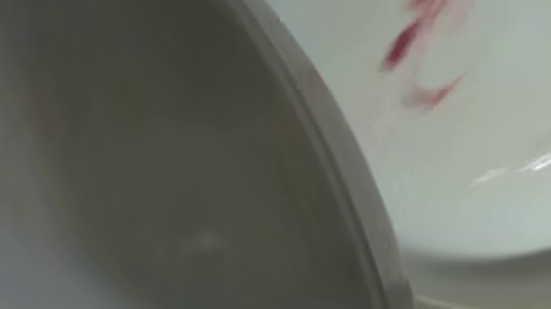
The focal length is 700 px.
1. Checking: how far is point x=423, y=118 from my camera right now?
That's 223 mm.
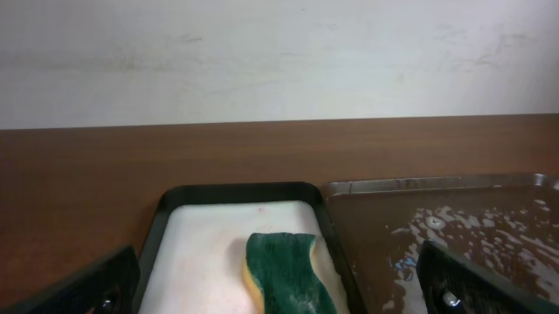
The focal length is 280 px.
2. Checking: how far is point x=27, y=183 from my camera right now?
That's 405 mm.
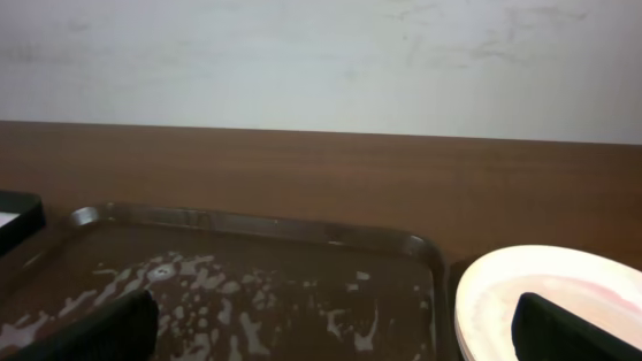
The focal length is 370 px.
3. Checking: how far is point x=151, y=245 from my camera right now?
That's 391 mm.
